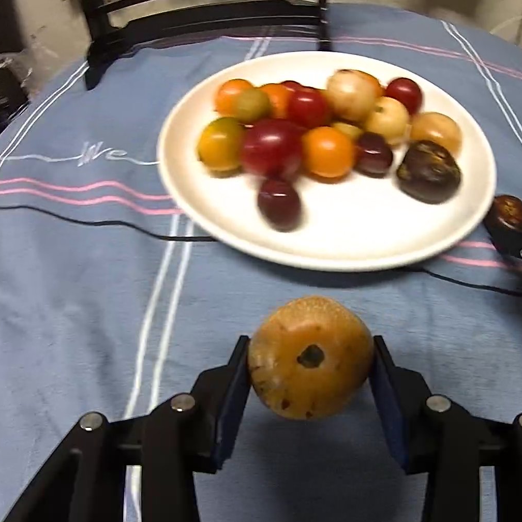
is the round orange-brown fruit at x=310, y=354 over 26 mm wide yes
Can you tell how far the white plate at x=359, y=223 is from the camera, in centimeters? ~20.3 cm
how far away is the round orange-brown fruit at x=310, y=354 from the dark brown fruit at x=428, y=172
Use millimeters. ~154 mm
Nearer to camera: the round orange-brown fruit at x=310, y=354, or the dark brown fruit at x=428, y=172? the round orange-brown fruit
